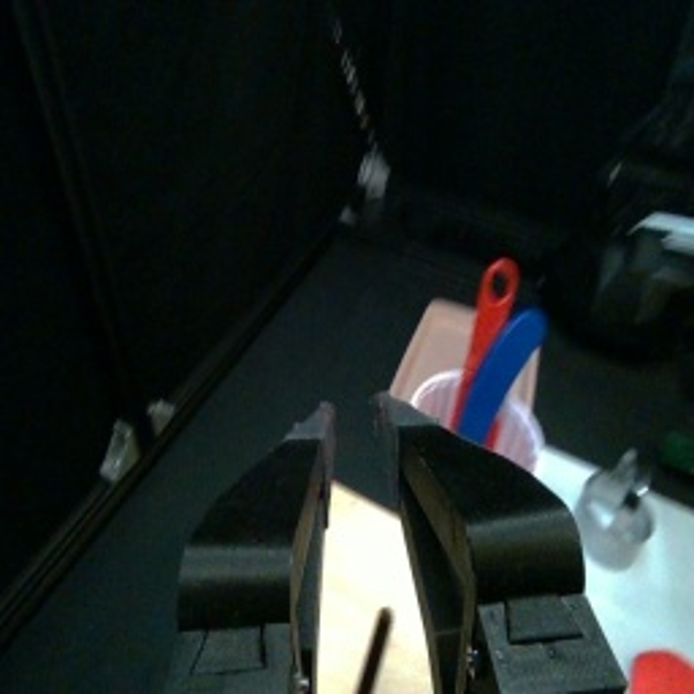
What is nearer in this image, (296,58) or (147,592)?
(147,592)

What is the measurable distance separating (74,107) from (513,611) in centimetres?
35.0

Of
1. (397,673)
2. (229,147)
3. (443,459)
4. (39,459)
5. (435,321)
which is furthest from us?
(435,321)

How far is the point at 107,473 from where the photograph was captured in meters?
0.391

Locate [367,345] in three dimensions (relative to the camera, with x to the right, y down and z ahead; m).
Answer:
(0.022, -0.007, 0.531)

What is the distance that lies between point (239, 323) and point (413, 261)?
283mm

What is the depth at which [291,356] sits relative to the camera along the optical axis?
0.514 metres

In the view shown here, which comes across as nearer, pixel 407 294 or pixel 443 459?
pixel 443 459

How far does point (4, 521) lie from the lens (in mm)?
317

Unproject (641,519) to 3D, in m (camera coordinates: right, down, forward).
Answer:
(0.245, 0.105, 0.353)

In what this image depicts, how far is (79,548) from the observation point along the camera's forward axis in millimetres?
357

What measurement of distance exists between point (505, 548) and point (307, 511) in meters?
0.038

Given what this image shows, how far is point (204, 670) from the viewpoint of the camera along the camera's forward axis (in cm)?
6.6

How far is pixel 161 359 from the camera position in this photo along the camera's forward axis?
42.0cm

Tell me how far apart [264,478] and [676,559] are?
1.419ft

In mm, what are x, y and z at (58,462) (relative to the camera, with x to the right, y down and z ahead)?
(-242, 68, 348)

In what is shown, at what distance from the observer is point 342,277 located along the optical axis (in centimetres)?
62.0

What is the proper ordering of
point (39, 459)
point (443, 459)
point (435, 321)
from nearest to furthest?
point (443, 459), point (39, 459), point (435, 321)

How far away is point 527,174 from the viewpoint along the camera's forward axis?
2.293 ft

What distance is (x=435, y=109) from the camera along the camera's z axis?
2.358 feet

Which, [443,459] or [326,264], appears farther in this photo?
[326,264]

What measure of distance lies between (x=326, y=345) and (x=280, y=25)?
0.276 metres

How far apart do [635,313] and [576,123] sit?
25.8 centimetres
